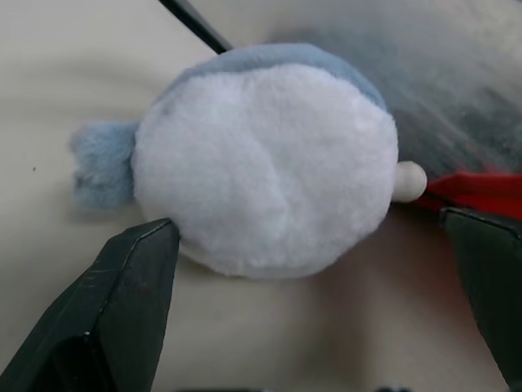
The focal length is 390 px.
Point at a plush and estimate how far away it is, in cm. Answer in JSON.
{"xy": [267, 150], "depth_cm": 9.5}
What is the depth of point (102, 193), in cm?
11.5
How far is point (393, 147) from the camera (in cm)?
10.2
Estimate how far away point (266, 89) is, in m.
0.095
